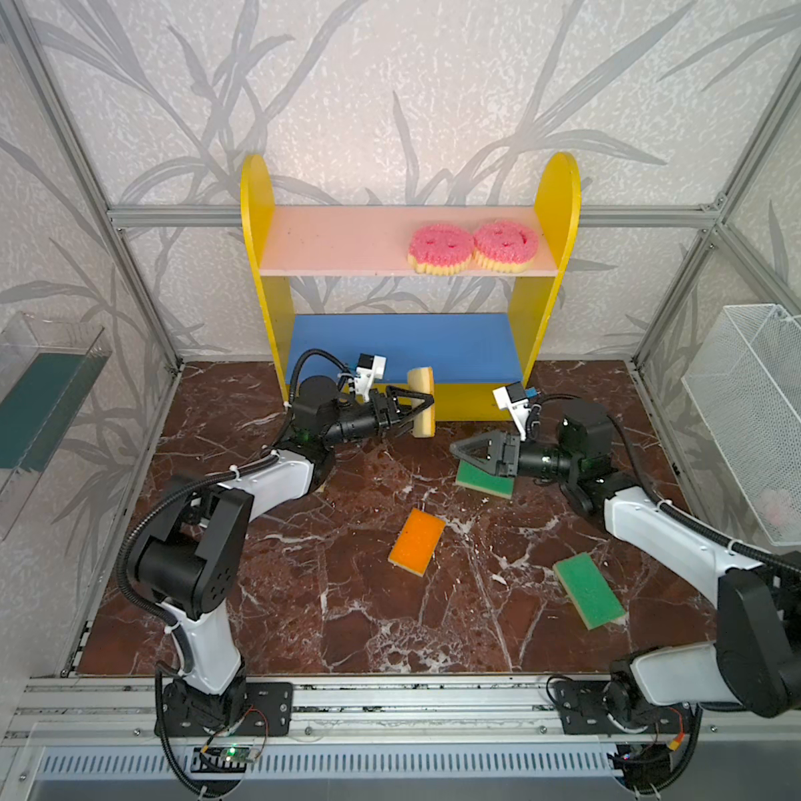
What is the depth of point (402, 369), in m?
0.84
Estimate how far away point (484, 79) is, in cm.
80.9
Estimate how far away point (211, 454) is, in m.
1.06
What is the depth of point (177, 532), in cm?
52.7
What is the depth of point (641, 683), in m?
0.64
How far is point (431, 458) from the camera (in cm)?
105.9
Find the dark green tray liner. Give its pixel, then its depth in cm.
(43, 404), 66.1 cm
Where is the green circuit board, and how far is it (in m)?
(241, 753), 0.715 m
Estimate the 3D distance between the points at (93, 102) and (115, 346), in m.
0.45
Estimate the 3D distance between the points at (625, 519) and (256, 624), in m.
0.61
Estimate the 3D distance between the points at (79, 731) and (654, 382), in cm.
136.2
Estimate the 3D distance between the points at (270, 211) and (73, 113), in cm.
35.0
